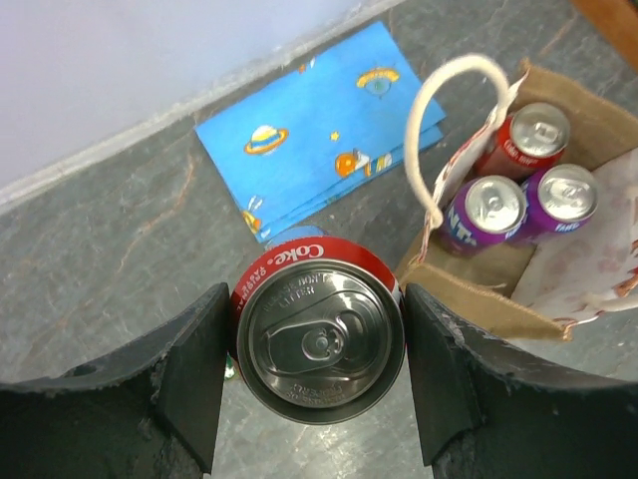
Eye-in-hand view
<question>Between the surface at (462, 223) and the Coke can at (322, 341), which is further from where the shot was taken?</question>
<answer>the surface at (462, 223)</answer>
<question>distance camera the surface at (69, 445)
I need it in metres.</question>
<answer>0.055 metres</answer>
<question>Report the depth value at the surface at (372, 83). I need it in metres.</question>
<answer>0.507 metres</answer>
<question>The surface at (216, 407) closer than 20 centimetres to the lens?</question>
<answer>yes</answer>
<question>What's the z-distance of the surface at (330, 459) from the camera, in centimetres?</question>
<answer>43.1 centimetres</answer>
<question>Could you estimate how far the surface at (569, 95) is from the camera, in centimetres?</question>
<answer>34.3 centimetres</answer>
